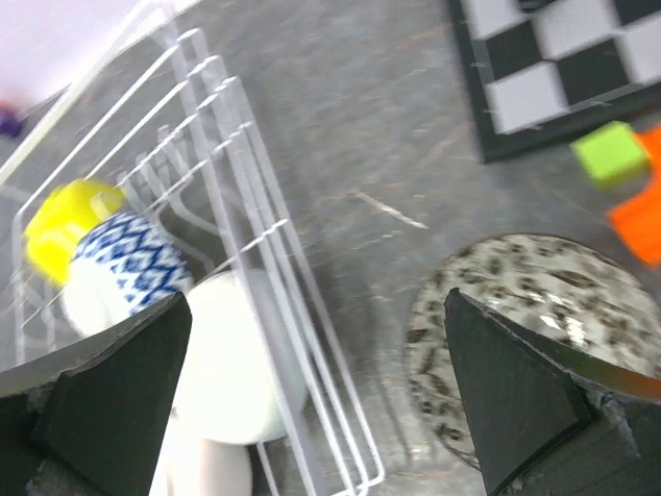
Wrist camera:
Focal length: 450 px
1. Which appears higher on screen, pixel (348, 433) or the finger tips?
The finger tips.
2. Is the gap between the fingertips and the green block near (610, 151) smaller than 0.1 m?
No.
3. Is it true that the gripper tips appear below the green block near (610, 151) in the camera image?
Yes.
